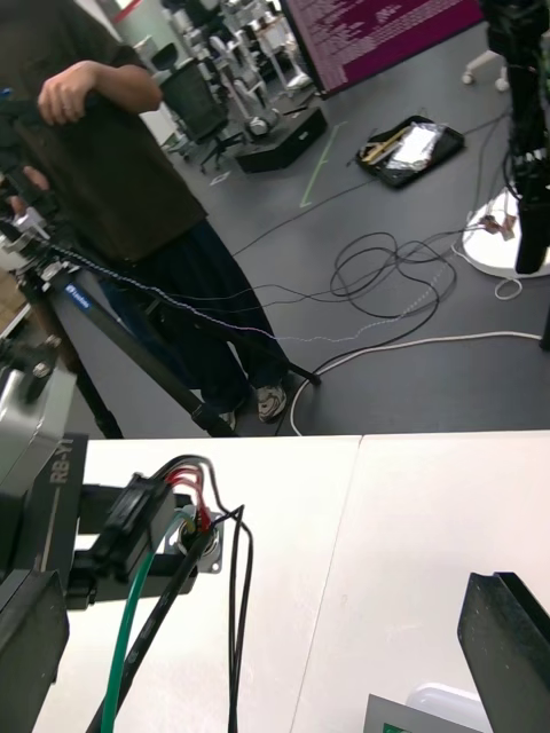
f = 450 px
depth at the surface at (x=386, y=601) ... 405 mm
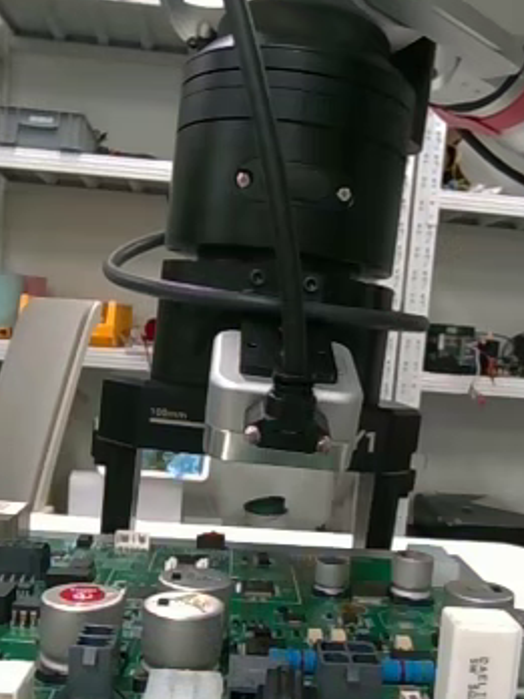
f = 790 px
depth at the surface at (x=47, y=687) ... 162 mm
